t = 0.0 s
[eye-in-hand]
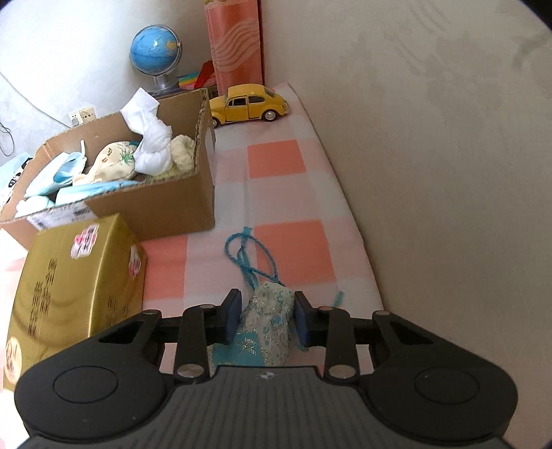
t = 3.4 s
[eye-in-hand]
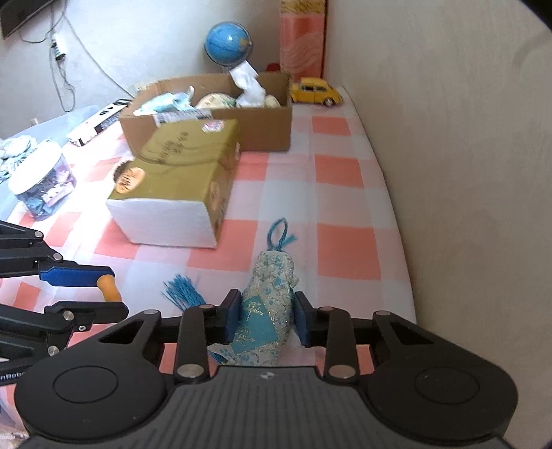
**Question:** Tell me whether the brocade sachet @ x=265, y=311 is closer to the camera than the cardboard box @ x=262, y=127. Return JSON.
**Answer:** {"estimate": true}

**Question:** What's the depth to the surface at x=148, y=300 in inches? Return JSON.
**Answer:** {"estimate_in": 7.5}

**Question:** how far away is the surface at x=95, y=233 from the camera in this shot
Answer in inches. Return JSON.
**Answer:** {"estimate_in": 9.3}

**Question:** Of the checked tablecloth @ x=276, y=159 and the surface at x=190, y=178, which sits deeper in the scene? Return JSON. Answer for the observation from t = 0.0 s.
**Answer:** {"estimate": "checked tablecloth @ x=276, y=159"}

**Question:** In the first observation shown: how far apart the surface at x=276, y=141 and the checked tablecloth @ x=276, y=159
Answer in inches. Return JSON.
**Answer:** {"estimate_in": 1.3}

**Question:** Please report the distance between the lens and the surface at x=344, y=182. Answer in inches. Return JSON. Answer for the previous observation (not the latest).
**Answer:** {"estimate_in": 8.9}

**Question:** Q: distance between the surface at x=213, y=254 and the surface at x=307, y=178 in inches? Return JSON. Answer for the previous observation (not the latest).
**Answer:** {"estimate_in": 4.4}

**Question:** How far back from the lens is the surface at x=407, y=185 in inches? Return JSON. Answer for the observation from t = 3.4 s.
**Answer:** {"estimate_in": 9.0}

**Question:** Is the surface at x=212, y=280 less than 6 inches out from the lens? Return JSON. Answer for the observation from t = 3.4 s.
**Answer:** {"estimate": false}

